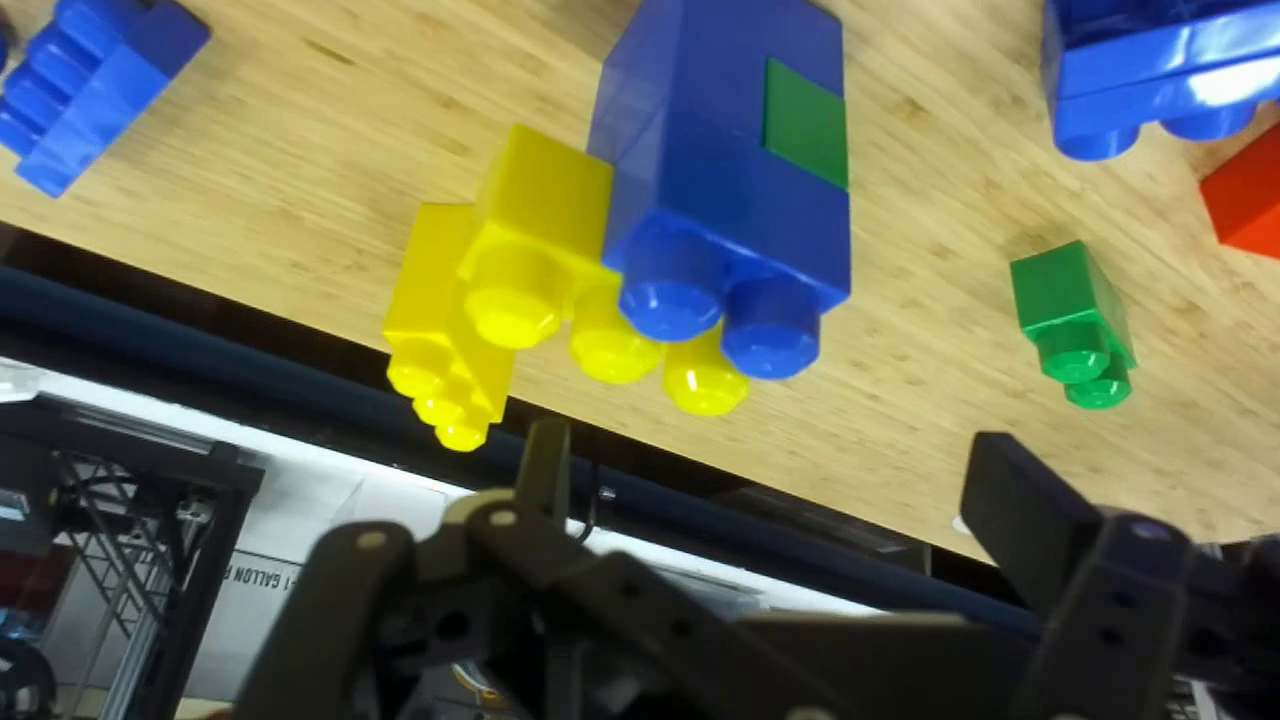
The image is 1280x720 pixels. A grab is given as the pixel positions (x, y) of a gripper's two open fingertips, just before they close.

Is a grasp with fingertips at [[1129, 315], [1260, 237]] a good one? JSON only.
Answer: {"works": false, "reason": "finger_hits_object"}

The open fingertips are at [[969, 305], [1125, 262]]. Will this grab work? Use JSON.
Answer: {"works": false, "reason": "misses"}

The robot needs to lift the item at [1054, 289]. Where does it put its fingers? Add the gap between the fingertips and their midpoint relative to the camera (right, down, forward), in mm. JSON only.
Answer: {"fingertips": [[1014, 344], [1141, 308]], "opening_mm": 54, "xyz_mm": [203, -17, 342]}

